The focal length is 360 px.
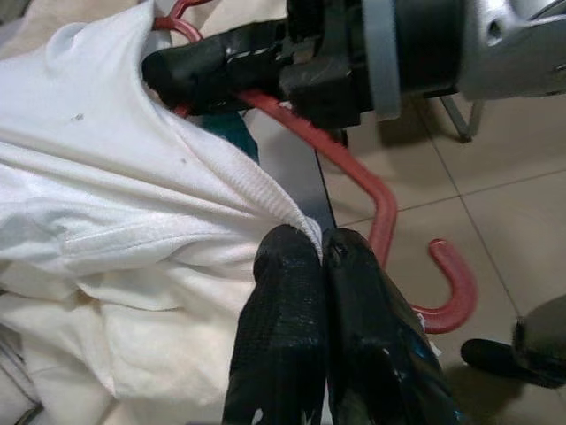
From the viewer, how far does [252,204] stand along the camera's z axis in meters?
0.104

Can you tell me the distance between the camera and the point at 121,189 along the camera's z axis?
12.4 cm

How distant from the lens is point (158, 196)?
0.118m

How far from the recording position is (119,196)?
126 millimetres

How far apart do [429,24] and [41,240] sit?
15.7 centimetres

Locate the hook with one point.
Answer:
(462, 288)

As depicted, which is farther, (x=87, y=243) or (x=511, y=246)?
(x=511, y=246)

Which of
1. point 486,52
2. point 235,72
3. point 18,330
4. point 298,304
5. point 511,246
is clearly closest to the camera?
point 298,304

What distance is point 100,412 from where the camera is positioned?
19.4 cm

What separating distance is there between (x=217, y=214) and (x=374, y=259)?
55mm

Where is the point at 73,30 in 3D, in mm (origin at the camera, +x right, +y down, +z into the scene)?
(-109, -93, 182)

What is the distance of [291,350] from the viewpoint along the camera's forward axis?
5.7cm

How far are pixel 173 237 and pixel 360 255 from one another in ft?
0.214

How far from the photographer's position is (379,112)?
13.5 centimetres

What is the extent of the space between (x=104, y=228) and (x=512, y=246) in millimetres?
964

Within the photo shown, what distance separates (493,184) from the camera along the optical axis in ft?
3.050

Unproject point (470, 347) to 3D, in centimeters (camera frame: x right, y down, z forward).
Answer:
(38.9, 28.2, 75.7)
